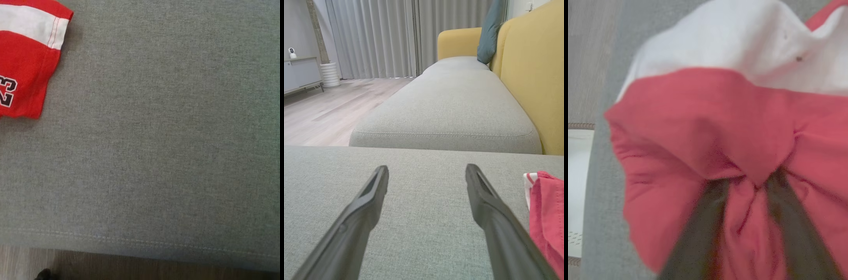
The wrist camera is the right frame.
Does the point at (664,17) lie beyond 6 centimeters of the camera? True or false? true
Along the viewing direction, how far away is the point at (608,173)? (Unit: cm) approx. 13.8 centimeters
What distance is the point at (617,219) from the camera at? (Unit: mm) approx. 129 millimeters
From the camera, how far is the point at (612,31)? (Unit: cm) approx. 64.1 centimeters
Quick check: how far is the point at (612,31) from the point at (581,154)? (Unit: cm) approx. 39.7 centimeters
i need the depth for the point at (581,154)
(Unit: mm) approx. 477 millimeters
